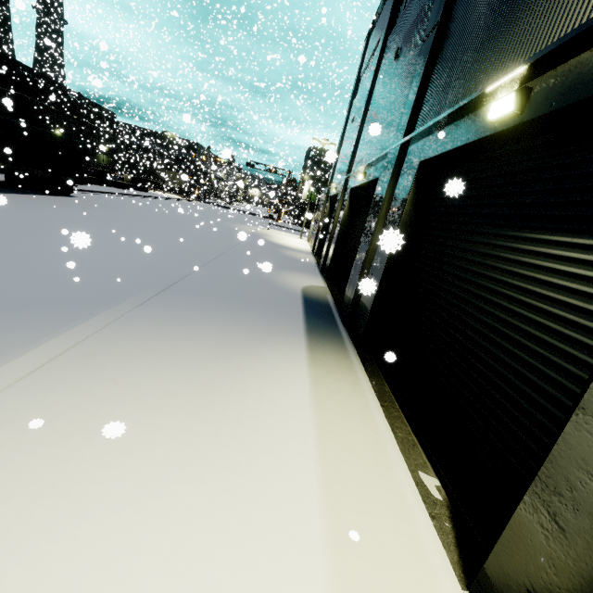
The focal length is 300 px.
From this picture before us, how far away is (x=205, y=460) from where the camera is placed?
3.21 meters

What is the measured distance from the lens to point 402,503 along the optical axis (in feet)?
10.9

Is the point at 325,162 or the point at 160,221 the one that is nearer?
the point at 160,221

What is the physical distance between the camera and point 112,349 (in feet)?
15.5

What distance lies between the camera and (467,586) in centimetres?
276

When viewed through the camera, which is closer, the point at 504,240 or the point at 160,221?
the point at 504,240

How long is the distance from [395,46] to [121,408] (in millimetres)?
14670

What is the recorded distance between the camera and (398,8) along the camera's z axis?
12867 mm

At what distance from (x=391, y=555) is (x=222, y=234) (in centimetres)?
2183

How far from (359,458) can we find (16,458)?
361cm

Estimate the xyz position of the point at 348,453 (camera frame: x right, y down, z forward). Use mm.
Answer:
(676, 2027, 3826)

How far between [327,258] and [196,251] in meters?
6.69

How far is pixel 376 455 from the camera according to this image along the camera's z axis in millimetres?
3932

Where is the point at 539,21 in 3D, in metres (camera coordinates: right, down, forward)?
(2.93, -3.31, 3.57)

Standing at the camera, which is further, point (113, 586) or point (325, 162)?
point (325, 162)

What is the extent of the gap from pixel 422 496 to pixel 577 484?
198cm

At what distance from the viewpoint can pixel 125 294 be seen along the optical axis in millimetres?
7594

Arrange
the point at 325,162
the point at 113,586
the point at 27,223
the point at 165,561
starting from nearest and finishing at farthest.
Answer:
the point at 113,586 < the point at 165,561 < the point at 27,223 < the point at 325,162

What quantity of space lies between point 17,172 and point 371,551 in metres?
22.5

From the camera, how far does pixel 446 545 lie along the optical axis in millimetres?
3113

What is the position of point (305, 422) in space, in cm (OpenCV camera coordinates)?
(12, 178, 420)

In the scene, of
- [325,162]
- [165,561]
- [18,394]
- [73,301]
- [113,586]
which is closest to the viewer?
[113,586]

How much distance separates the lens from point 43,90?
36250 mm
